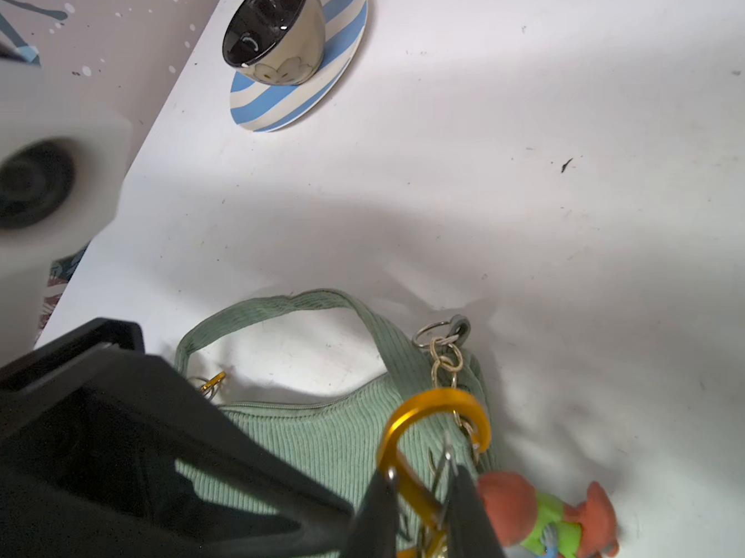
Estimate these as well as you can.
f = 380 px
### lateral offset of the yellow carabiner from the gripper fingers?
2mm left

